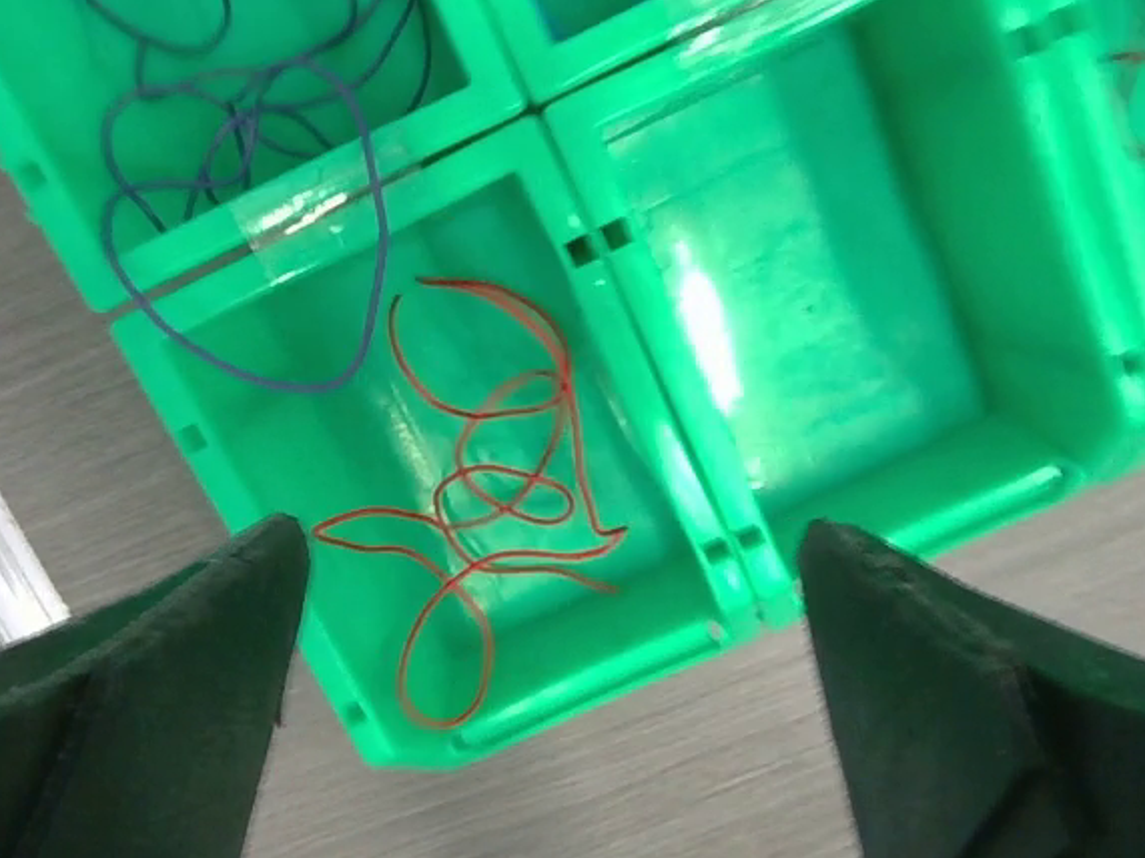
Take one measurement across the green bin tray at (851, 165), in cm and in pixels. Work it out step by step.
Actual size ≈ 12.9 cm
Opposite edges: (658, 364), (1126, 154)
Apparent size = √((1126 − 658)² + (364 − 154)²) = 513 px
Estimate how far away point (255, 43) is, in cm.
27.1
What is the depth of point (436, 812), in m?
0.34
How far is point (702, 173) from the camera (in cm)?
28.8
